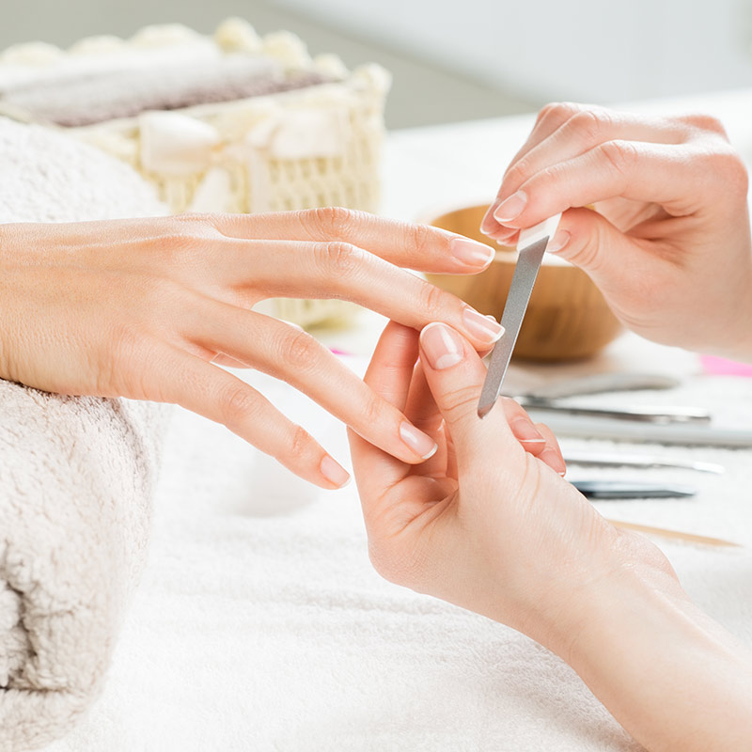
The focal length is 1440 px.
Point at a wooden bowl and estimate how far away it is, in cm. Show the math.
Location: (550, 305)
Edges: (422, 220), (604, 346)
Size in the image = sqrt((604 - 422)^2 + (346 - 220)^2) = 221 px
Real size: about 12.2 cm
Depth = focal length * real size / size in the image = 1440 * 12.2 / 221 = 79.5 cm
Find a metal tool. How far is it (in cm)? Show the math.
Location: (515, 306)
Edges: (481, 415), (545, 220)
Size in the image = sqrt((545 - 481)^2 + (415 - 220)^2) = 205 px
Real size: about 8.0 cm
Depth = focal length * real size / size in the image = 1440 * 8.0 / 205 = 56.2 cm
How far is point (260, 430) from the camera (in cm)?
52.5
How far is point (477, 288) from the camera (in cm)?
78.3
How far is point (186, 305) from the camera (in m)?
0.52
